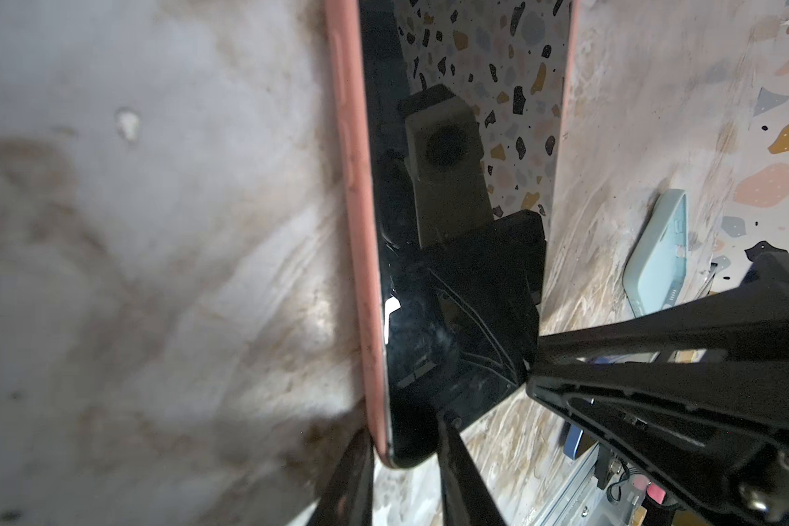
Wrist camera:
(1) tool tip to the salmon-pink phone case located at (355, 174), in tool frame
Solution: left 0.010m, up 0.075m, forward 0.007m
